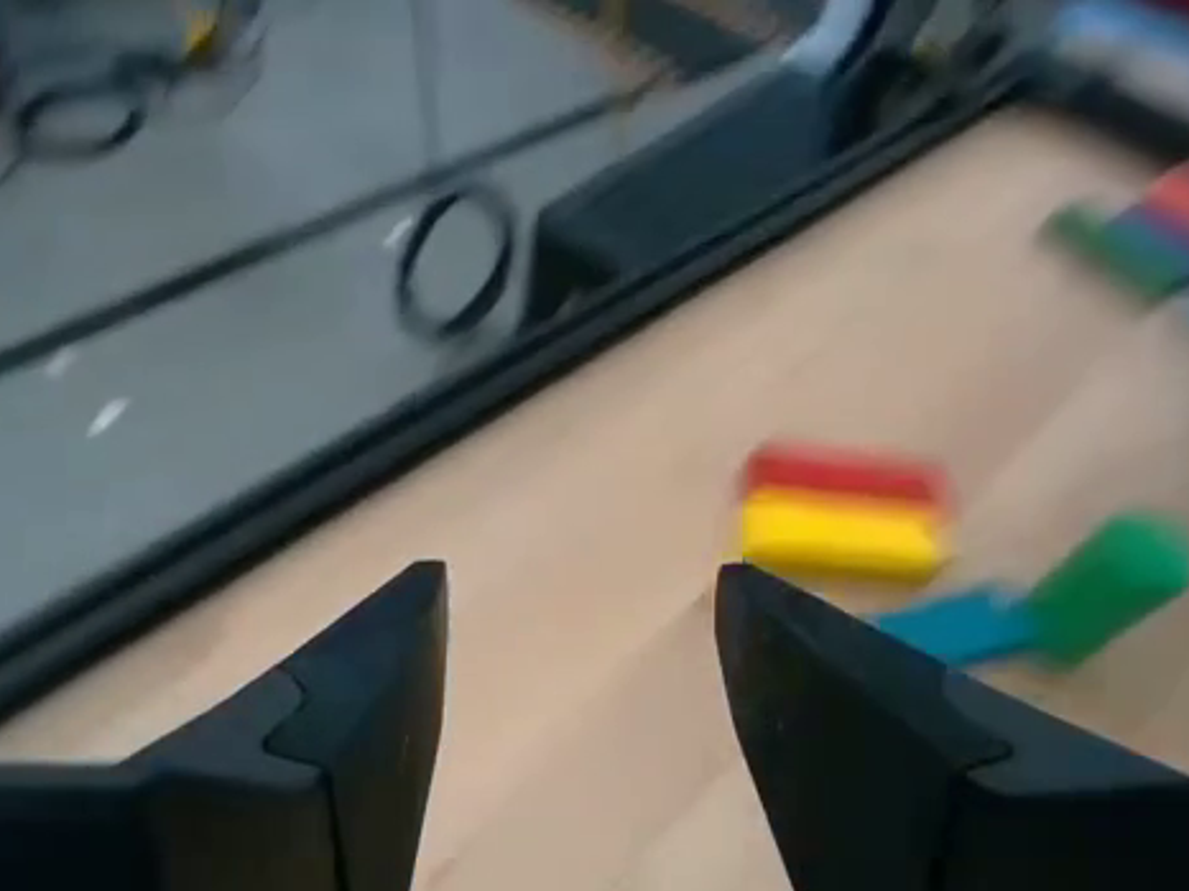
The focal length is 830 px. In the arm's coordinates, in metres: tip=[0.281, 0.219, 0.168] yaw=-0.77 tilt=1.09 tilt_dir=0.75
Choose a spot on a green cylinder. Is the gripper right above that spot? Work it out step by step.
Green cylinder: pixel (1111, 580)
Going straight down, the gripper lands: below the image
Gap right in the image ≈ 0.199 m
Gap up in the image ≈ 0.093 m
Image right, in the arm's axes = (cos(yaw), sin(yaw)) = (cos(-0.77), sin(-0.77)) = (0.718, -0.696)
Image up, in the arm's axes = (-sin(yaw), cos(yaw)) = (0.696, 0.718)
Move = gap right × image right + gap up × image up = 0.199 × (0.718, -0.696) + 0.093 × (0.696, 0.718) = (0.208, -0.072) m
New position = tip + move = (0.281, 0.219) + (0.208, -0.072) = (0.489, 0.147) m
Length of the move = √(0.208² + (-0.072)²) = 0.220 m
Lined up (within 0.02 m)? 0.220 ≥ 0.02, so no
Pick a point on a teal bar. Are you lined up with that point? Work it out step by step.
Teal bar: pixel (955, 621)
Going straight down, the gripper lands: below the image
Gap right in the image ≈ 0.166 m
Gap up in the image ≈ 0.099 m
Image right, in the arm's axes = (cos(yaw), sin(yaw)) = (cos(-0.77), sin(-0.77)) = (0.718, -0.696)
Image up, in the arm's axes = (-sin(yaw), cos(yaw)) = (0.696, 0.718)
Move = gap right × image right + gap up × image up = 0.166 × (0.718, -0.696) + 0.099 × (0.696, 0.718) = (0.188, -0.044) m
New position = tip + move = (0.281, 0.219) + (0.188, -0.044) = (0.469, 0.175) m
Length of the move = √(0.188² + (-0.044)²) = 0.193 m
Lined up (within 0.02 m)? 0.193 ≥ 0.02, so no
